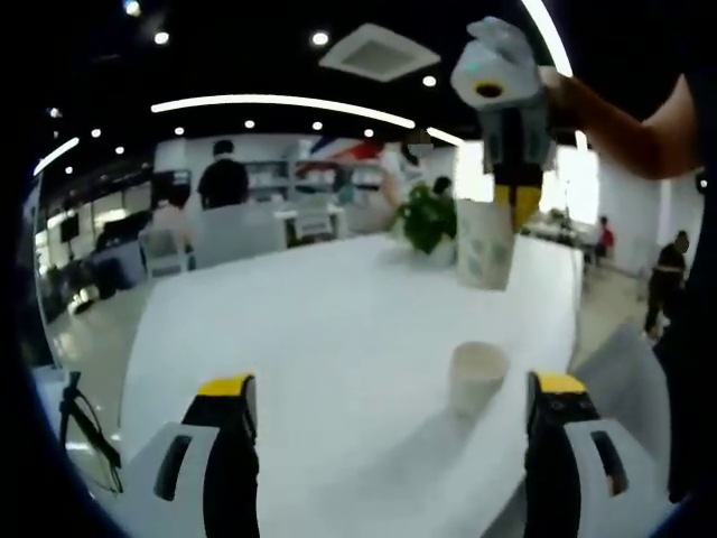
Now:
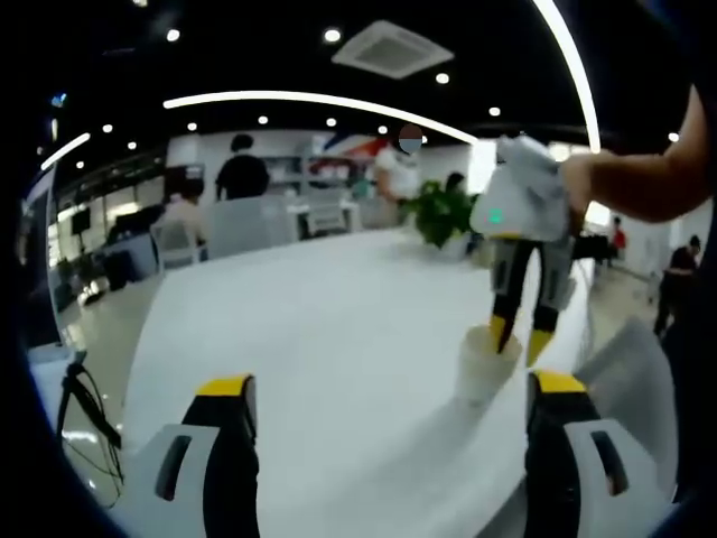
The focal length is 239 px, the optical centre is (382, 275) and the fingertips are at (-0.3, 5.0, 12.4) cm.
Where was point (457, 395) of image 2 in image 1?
[450, 405]
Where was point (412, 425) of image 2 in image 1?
[406, 435]
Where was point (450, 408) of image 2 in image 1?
[443, 418]
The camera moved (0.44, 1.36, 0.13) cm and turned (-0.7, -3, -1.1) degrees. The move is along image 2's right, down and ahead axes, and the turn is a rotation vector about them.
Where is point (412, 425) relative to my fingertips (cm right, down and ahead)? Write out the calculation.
In image 1: (406, 435)
Lens distortion: too large to triangulate
Depth: about 26.1 cm
Right of the camera: about 3.9 cm
Down from the camera: about 19.2 cm
From the fingertips = (right, down, depth) - fingertips = (3.9, 19.2, 26.1) - (-0.3, 5.0, 12.4) = (4.2, 14.2, 13.7) cm
Between the fingers? no
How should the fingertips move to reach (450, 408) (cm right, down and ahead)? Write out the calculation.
In image 1: (443, 418)
Lens distortion: too large to triangulate
Depth: about 28.5 cm
Right of the camera: about 9.5 cm
Down from the camera: about 18.4 cm
From the fingertips = (right, down, depth) - fingertips = (9.5, 18.4, 28.5) - (-0.3, 5.0, 12.4) = (9.8, 13.4, 16.1) cm
Between the fingers? no
